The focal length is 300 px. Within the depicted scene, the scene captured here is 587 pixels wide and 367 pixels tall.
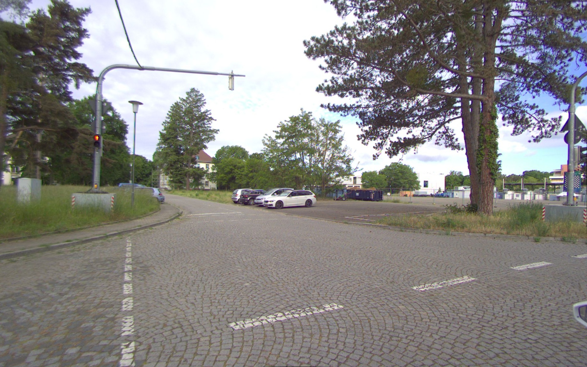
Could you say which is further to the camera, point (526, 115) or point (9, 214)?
point (526, 115)

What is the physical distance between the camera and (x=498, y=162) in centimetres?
1540

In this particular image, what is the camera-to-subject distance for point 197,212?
1745 centimetres

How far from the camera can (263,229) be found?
35.2 ft

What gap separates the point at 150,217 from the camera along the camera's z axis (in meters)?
13.6

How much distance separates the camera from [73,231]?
30.7 ft

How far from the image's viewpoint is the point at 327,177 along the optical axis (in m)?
35.7

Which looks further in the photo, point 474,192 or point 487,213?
point 474,192

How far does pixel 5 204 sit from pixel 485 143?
62.5 feet

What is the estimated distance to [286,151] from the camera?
111ft

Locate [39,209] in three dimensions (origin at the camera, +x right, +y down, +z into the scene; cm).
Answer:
(-808, 72, 948)

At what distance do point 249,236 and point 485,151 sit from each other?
12.7 meters

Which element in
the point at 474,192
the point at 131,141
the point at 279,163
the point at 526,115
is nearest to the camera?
the point at 131,141

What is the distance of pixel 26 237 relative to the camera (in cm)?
820

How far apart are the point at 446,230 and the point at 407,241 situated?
12.2 ft

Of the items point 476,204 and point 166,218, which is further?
point 476,204

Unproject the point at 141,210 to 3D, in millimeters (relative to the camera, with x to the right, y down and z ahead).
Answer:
(-7585, 1185, 14793)

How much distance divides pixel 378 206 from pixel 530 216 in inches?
412

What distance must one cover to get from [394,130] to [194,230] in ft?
51.1

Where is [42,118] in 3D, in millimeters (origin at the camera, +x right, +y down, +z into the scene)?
(-19963, -5088, 23782)

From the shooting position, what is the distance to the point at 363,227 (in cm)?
1168

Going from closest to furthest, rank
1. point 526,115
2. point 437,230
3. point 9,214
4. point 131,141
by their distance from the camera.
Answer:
1. point 9,214
2. point 437,230
3. point 131,141
4. point 526,115

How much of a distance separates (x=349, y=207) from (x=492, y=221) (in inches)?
396
